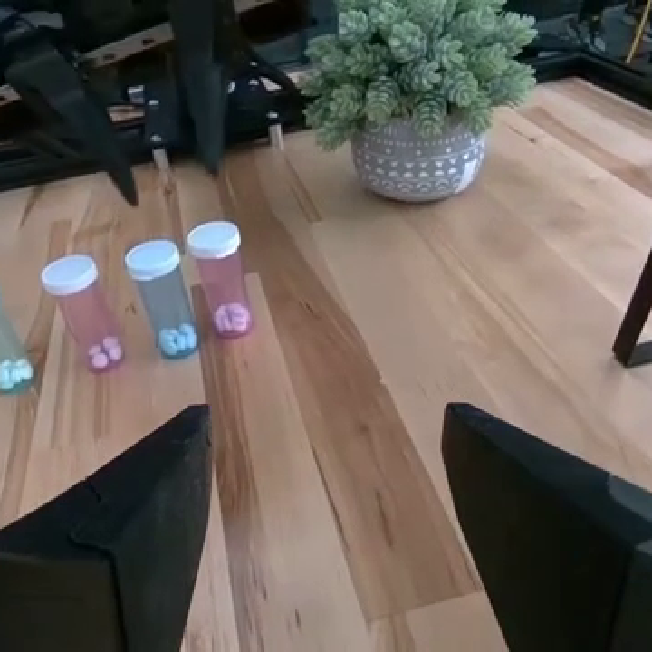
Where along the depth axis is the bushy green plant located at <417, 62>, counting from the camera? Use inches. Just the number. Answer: 13.5
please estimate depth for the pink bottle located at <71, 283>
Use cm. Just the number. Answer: 28.7
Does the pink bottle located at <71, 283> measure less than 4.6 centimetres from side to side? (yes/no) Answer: Yes.
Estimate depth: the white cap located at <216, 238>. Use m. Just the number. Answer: 0.298
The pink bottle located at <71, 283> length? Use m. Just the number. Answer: 0.065
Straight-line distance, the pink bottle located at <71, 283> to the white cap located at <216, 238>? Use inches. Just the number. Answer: 2.9
